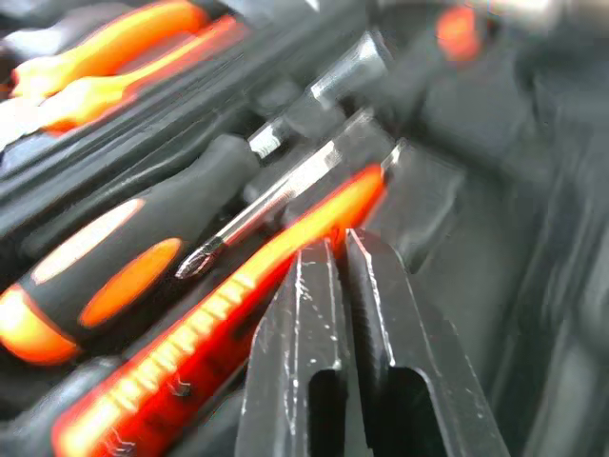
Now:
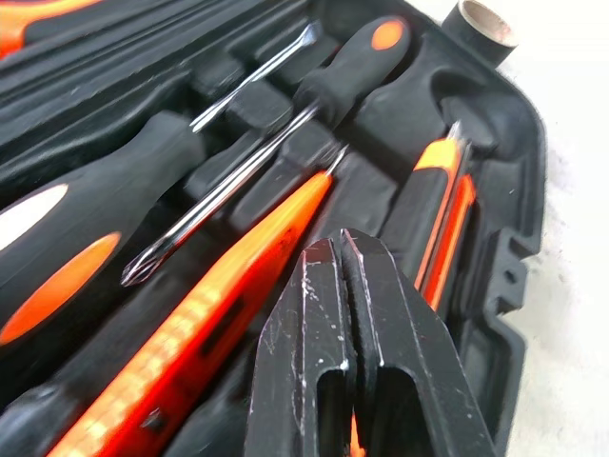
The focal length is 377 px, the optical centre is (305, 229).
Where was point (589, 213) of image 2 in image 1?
out of view
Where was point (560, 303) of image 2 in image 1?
out of view
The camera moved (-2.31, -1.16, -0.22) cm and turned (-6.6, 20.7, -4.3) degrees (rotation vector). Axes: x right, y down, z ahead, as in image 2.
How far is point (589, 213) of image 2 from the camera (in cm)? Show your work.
In image 1: out of view, so can't triangulate
Depth ≈ 21.3 cm
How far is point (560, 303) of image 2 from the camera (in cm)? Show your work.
In image 1: out of view, so can't triangulate
Depth ≈ 16.7 cm
